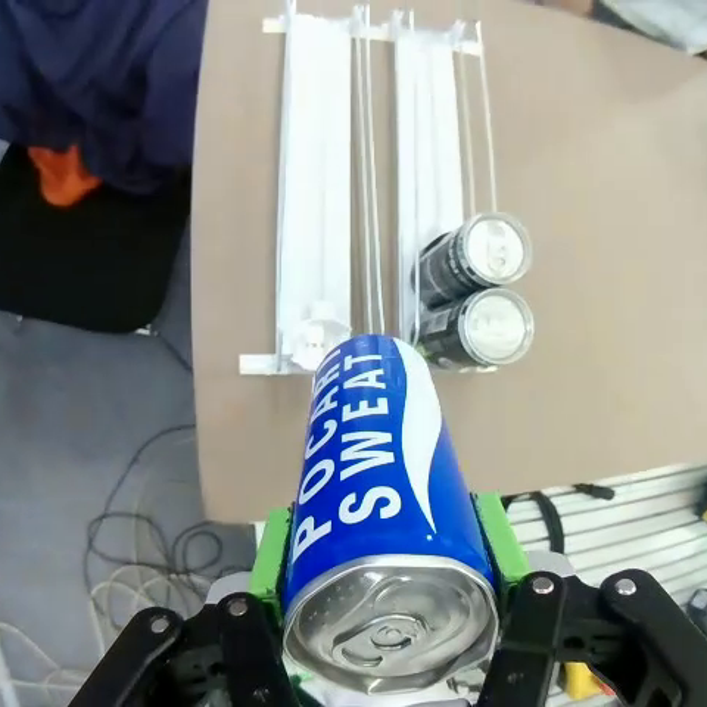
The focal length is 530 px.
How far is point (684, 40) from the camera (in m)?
0.59
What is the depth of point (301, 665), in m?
0.11
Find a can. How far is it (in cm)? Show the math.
Position in the image: (486, 254)
Endpoints: (461, 228), (481, 289)
Span in pixels = sqrt((481 - 461)**2 + (289 - 228)**2) = 64 px
Actual span ~ 4.7 cm
Distance from the camera = focal length * actual span / span in pixels = 530 * 4.7 / 64 = 38.9 cm
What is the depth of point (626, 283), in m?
0.56
